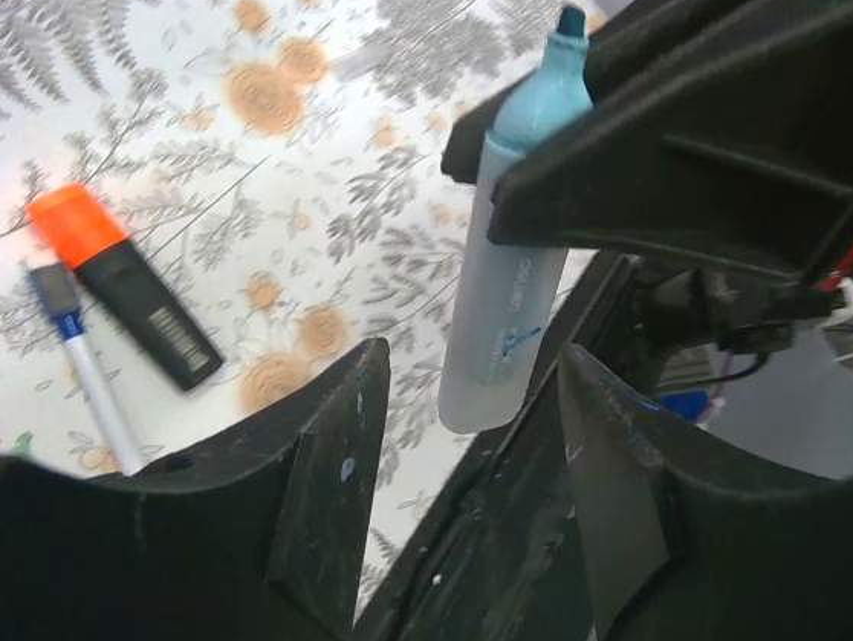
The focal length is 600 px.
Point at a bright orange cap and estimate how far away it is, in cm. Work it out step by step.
Pixel: (72, 222)
Opposite edges: (51, 193), (100, 253)
Size in pixels = √((100 − 51)² + (253 − 193)²) = 77 px
Actual size ≈ 3.3 cm
Distance from the camera = focal length × actual size ÷ size in pixels = 600 × 3.3 ÷ 77 = 25.7 cm
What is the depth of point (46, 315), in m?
0.257
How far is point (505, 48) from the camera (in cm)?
49.1
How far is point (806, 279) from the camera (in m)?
0.136
